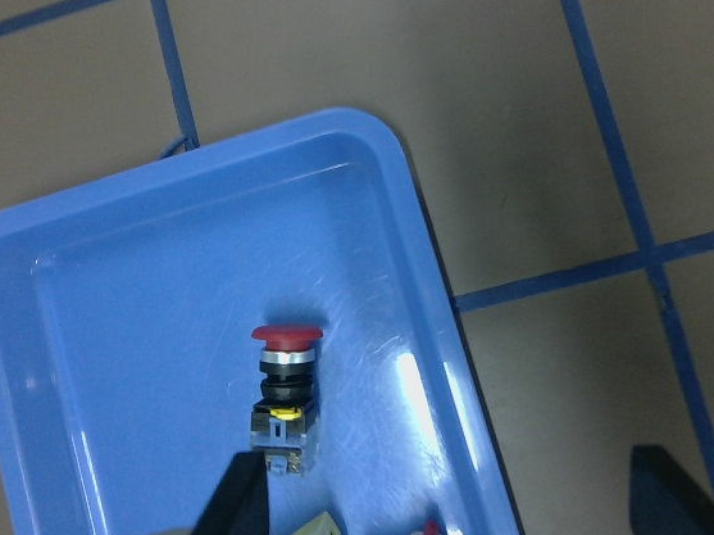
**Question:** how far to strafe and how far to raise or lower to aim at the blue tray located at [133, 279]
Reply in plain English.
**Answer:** 0.171 m to the left and 0.018 m up should do it.

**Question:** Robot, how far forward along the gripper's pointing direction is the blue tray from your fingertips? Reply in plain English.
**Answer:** 0.194 m more.

